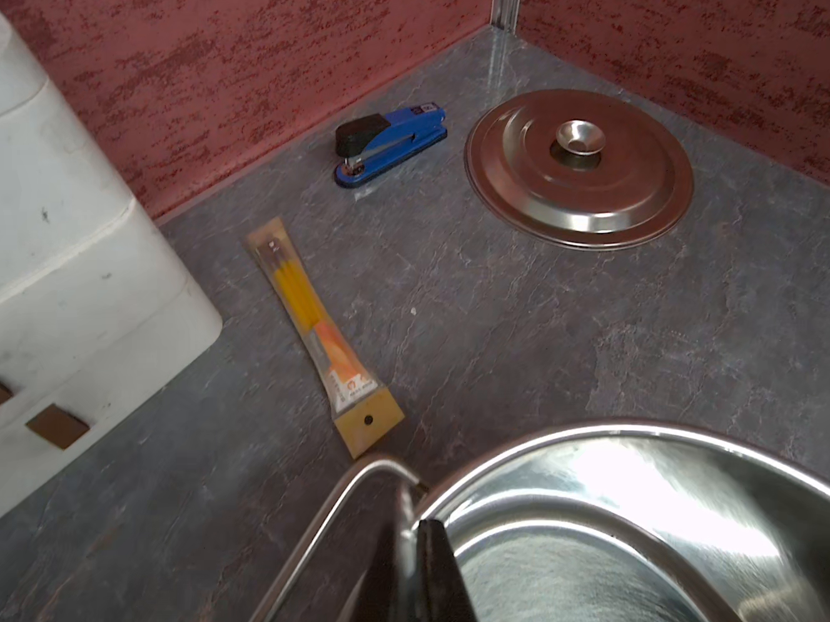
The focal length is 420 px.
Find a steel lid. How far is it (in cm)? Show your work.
Location: (577, 168)
Opposite edges: (467, 139), (690, 198)
Apparent size = √((690 − 467)² + (198 − 139)²) = 231 px
Actual size ≈ 26.4 cm
Distance = focal length × actual size ÷ apparent size = 420 × 26.4 ÷ 231 = 48.0 cm
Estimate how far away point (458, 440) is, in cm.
34.4
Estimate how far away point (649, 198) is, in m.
0.468
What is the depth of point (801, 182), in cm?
48.9
